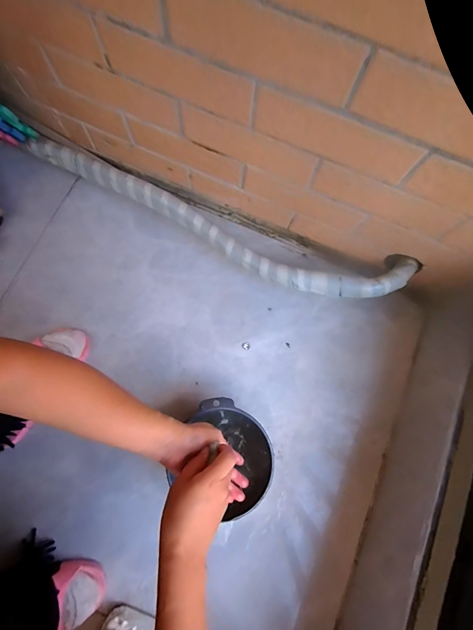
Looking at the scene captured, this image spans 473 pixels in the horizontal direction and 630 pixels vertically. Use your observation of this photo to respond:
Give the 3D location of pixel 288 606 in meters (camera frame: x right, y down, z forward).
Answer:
(0.084, 0.471, 0.469)

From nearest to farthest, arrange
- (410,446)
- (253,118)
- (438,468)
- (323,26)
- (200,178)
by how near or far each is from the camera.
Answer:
(323,26) → (253,118) → (438,468) → (410,446) → (200,178)

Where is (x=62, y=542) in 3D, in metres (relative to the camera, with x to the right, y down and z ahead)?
(-0.281, 0.369, 0.470)

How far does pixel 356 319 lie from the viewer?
573 millimetres

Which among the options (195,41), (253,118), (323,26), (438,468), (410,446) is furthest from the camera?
(410,446)

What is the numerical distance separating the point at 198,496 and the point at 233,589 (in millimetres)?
308

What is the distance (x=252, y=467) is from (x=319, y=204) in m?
0.43

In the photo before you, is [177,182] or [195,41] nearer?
[195,41]

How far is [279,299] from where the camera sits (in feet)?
1.88

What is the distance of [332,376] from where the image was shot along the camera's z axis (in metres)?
0.55

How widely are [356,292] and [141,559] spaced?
0.57 metres

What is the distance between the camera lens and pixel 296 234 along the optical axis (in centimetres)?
57.8

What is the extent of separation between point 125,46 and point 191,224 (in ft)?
0.82

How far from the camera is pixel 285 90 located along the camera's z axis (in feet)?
1.06

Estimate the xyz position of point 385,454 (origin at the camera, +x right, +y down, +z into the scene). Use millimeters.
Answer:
(267, 250, 521)

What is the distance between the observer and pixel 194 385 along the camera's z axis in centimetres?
53.5

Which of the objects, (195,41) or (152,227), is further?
(152,227)

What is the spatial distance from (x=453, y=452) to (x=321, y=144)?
1.513 feet

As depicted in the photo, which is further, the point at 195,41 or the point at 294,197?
the point at 294,197

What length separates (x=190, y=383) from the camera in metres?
0.54

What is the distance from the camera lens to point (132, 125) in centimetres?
46.7

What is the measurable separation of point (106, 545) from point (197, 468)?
0.29 meters

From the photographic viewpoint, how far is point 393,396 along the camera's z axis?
0.54 metres
